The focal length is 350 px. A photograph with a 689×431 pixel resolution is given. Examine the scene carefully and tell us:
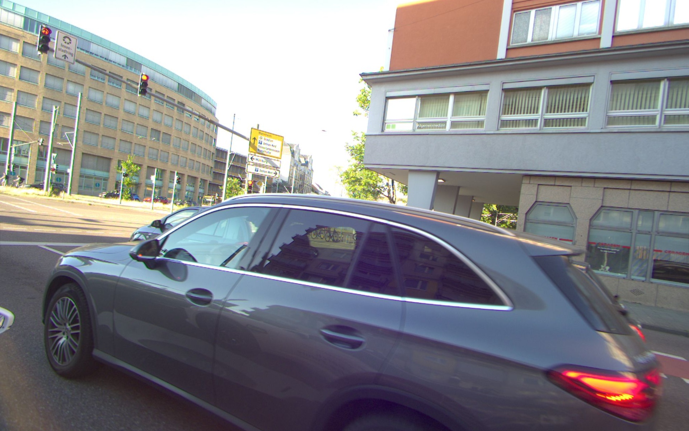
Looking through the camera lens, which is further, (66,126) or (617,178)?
(66,126)

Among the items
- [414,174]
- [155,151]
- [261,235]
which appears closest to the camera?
[261,235]

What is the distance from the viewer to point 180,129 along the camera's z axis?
75306mm

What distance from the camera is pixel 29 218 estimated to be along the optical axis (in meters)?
13.3

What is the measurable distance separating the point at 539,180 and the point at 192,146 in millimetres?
80092

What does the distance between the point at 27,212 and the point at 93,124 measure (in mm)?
55010

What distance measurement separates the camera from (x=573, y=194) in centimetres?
1264

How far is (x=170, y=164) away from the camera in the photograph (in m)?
73.6

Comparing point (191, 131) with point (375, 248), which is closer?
point (375, 248)

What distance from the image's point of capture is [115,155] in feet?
206

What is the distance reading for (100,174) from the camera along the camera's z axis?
61.9 metres

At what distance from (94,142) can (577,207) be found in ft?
232

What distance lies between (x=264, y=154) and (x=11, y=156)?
5190cm

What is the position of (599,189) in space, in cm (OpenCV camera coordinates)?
(879, -120, 1228)

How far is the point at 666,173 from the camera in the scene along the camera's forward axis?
11.2m

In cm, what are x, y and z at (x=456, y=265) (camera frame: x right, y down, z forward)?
(54, 19, 174)

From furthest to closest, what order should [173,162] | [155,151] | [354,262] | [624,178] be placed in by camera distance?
[173,162]
[155,151]
[624,178]
[354,262]

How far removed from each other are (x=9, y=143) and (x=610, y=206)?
238ft

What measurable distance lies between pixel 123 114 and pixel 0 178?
2003cm

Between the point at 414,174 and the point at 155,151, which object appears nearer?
the point at 414,174

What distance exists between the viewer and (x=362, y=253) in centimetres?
220

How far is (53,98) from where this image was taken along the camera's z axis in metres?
55.1

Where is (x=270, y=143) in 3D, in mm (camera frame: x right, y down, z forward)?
(-4419, -4589, 20706)
